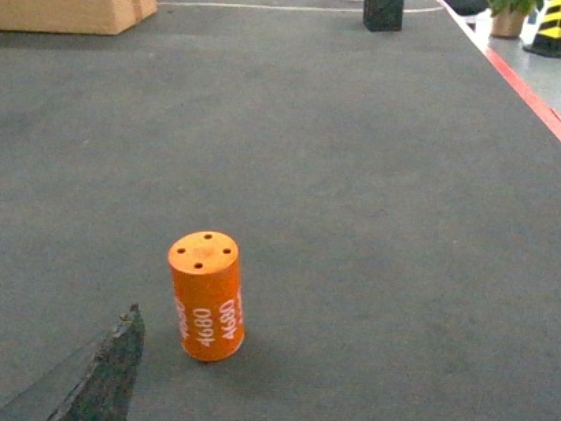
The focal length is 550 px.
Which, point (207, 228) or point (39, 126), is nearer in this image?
point (207, 228)

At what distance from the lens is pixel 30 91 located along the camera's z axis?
0.877 meters

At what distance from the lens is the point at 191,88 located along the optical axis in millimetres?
892

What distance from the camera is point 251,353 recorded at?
39.2 centimetres

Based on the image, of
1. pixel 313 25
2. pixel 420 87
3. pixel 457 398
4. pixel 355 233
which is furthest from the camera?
pixel 313 25

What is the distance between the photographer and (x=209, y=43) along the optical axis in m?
1.141

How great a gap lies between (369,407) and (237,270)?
0.123 metres

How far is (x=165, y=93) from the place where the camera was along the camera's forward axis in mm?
871

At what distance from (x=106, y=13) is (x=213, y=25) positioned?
0.246 metres

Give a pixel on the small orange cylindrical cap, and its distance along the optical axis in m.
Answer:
(209, 296), 0.353 m

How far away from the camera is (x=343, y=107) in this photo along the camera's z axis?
0.826 meters

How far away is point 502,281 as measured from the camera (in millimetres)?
462

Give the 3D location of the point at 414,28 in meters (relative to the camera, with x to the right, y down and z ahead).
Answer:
(0.316, -0.429, 1.280)

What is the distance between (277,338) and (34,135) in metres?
0.492

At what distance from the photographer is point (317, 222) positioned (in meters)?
0.542

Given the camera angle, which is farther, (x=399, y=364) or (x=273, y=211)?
(x=273, y=211)

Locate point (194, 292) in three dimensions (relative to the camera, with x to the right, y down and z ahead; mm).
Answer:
(-55, 53, 351)

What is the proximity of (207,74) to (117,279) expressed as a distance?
0.574 metres
